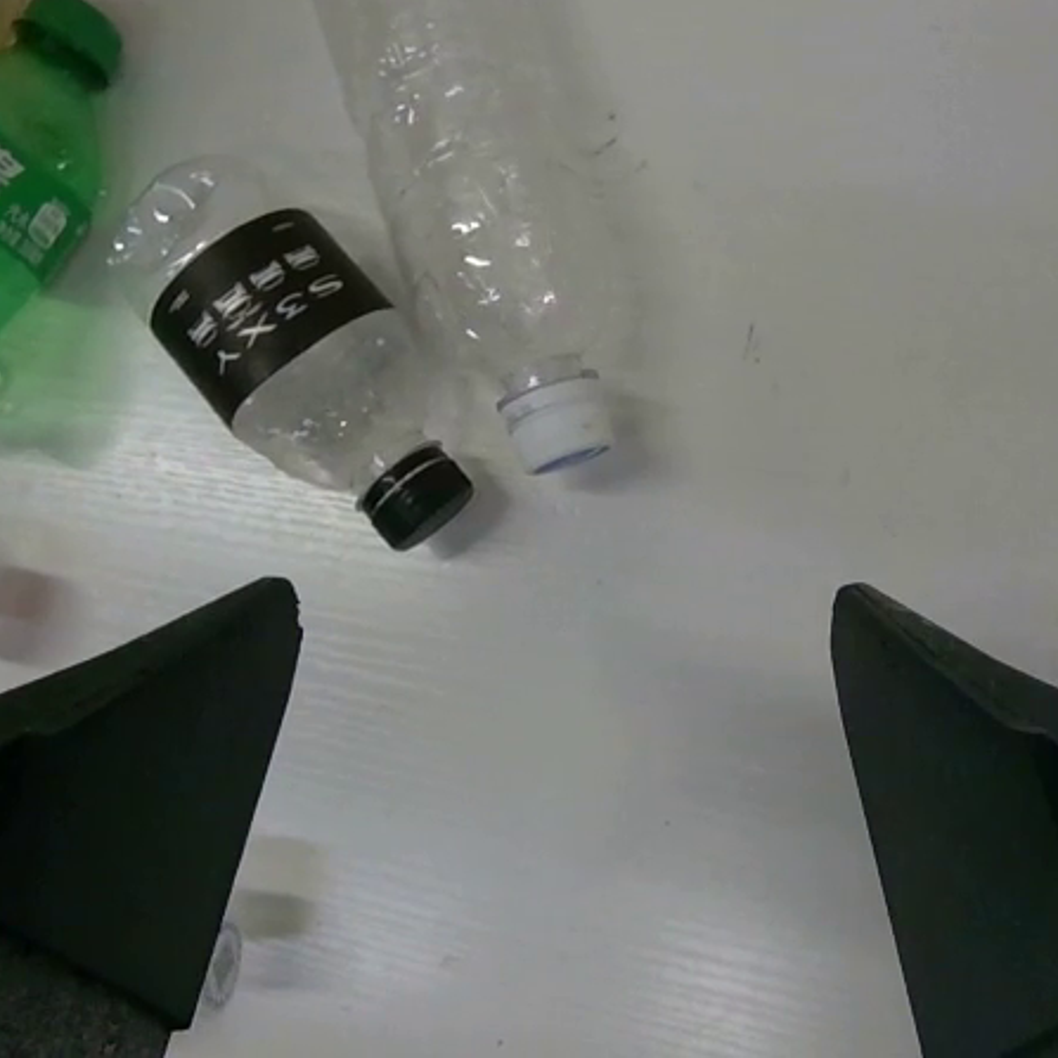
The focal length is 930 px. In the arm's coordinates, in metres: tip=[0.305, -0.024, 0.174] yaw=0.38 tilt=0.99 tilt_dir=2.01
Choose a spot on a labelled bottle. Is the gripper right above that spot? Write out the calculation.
Labelled bottle: at (273, 323)
Where the gripper would land: (621, 599)
Offset right in the picture ≈ -0.095 m
Offset up in the picture ≈ 0.077 m
Picture right, in the arm's axes = (cos(yaw), sin(yaw)) = (cos(0.38), sin(0.38)) = (0.929, 0.371)
Picture up, in the arm's axes = (-sin(yaw), cos(yaw)) = (-0.371, 0.929)
Move = offset right × picture right + offset up × picture up = -0.095 × (0.929, 0.371) + 0.077 × (-0.371, 0.929) = (-0.117, 0.036) m
Goal = tip + move = (0.305, -0.024) + (-0.117, 0.036) = (0.188, 0.012) m
Length of the move = √((-0.117)² + 0.036²) = 0.122 m
Lined up (within 0.02 m)? 0.122 ≥ 0.02, so no
